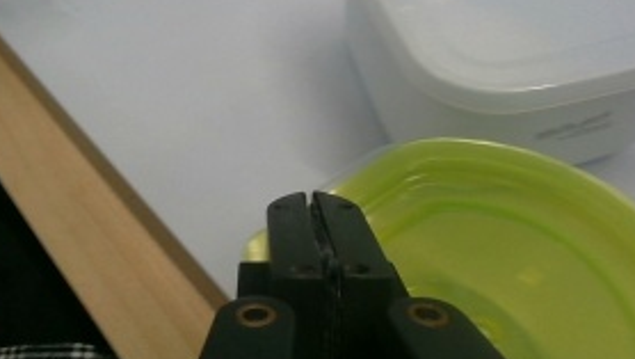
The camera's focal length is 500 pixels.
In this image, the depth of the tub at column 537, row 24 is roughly 6.7 inches.
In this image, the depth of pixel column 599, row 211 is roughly 6.2 inches.
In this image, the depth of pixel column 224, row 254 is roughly 7.7 inches.
